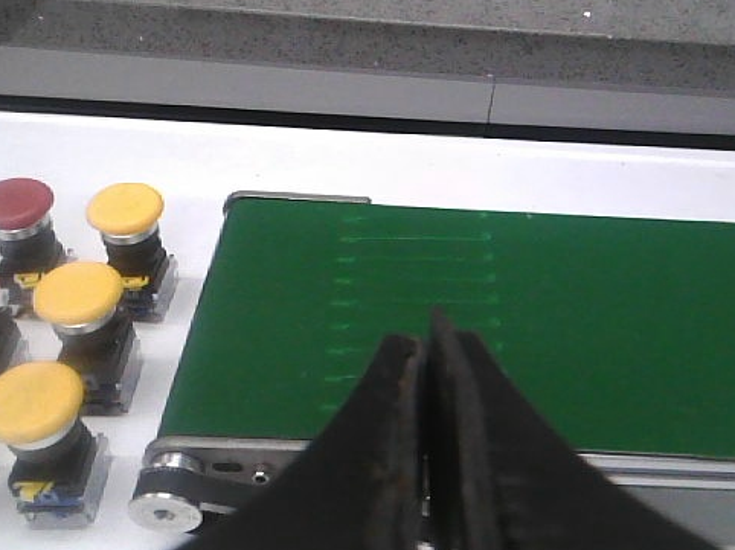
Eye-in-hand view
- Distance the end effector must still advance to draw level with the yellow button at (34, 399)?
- About 16.5 centimeters.
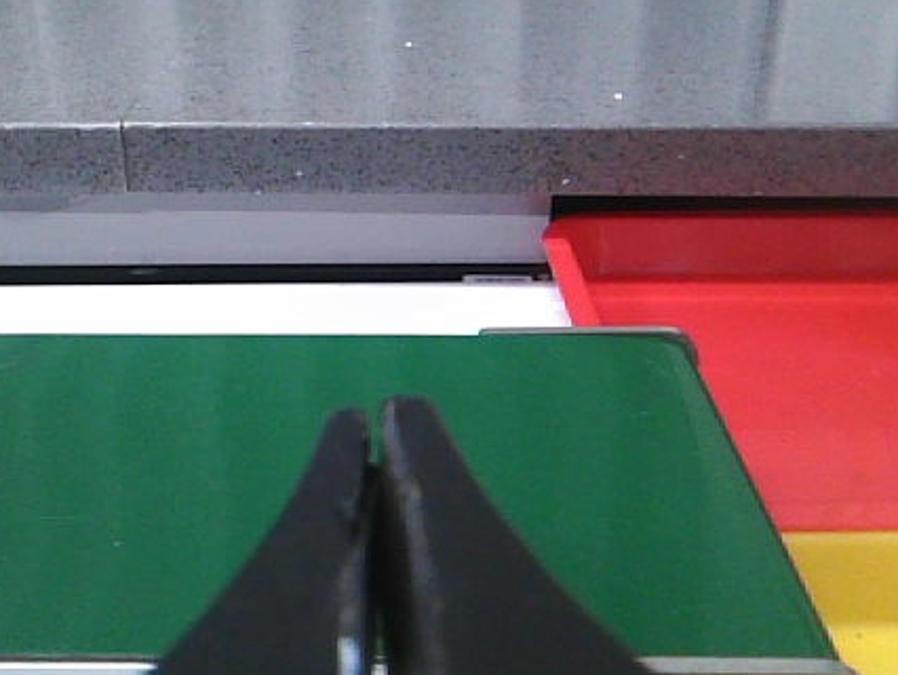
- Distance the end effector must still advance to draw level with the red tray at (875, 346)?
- About 33.4 centimeters.
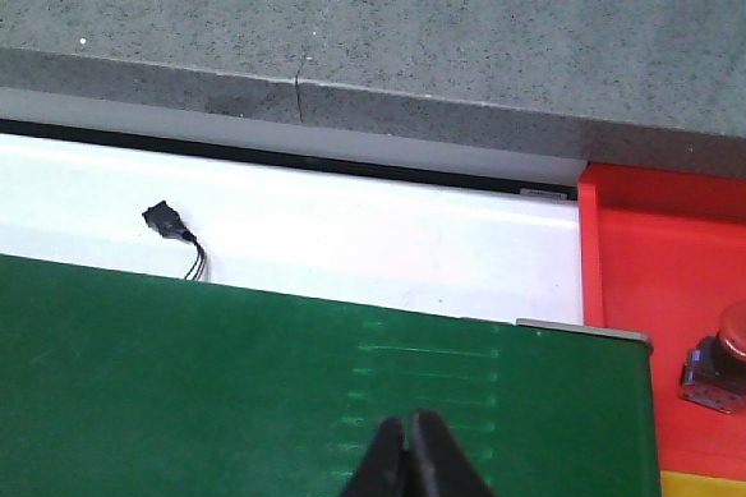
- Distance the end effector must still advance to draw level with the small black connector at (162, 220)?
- About 37.4 centimeters.
